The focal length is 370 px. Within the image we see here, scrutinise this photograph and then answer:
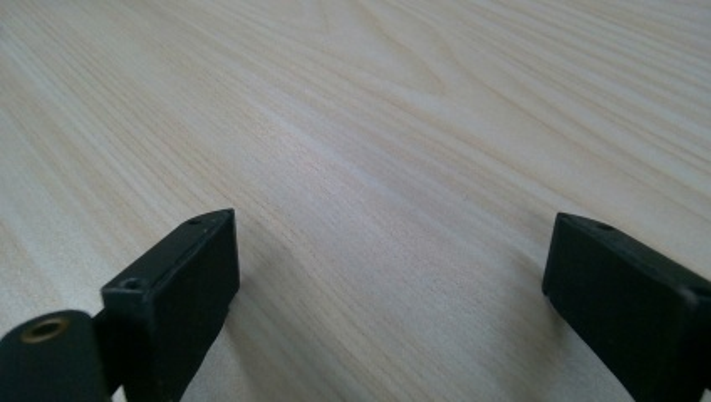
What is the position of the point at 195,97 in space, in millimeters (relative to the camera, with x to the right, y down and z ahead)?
(-59, -38, 134)

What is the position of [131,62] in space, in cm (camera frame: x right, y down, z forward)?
(-8.9, -5.5, 14.4)

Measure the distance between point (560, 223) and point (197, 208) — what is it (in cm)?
10.1

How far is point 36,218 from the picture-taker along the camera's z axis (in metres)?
0.11

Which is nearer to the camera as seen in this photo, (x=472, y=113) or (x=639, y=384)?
(x=639, y=384)

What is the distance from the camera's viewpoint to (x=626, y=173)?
4.71 inches

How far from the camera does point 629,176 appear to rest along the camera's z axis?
11.9cm

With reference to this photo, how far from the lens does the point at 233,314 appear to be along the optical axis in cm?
9.8

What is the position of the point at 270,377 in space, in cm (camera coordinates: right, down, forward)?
(-2.1, 4.4, 9.1)

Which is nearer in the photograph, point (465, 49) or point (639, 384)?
point (639, 384)

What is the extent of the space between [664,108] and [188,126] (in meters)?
0.17

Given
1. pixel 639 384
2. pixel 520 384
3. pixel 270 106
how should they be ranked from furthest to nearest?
1. pixel 270 106
2. pixel 520 384
3. pixel 639 384

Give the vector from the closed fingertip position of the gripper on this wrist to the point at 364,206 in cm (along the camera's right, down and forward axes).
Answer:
(-0.6, -0.5, 0.1)

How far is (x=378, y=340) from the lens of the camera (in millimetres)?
95

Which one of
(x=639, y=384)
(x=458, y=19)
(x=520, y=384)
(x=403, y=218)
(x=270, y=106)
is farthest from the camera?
(x=458, y=19)

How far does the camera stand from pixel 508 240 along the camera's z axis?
0.356 ft

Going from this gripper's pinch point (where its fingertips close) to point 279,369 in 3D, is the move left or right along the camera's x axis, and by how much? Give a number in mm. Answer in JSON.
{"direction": "left", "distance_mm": 28}

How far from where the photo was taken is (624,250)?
0.223 feet

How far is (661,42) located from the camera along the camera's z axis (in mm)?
150

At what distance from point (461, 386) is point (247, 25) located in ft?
0.51

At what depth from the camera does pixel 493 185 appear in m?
0.12

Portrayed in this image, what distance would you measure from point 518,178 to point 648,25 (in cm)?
10.5

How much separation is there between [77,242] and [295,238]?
65 mm

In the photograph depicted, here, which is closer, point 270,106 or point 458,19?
point 270,106

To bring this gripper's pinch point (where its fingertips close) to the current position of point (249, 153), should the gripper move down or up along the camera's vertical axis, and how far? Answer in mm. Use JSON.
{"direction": "up", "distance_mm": 23}

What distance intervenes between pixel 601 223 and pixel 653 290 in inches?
0.86

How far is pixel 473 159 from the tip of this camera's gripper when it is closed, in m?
0.04
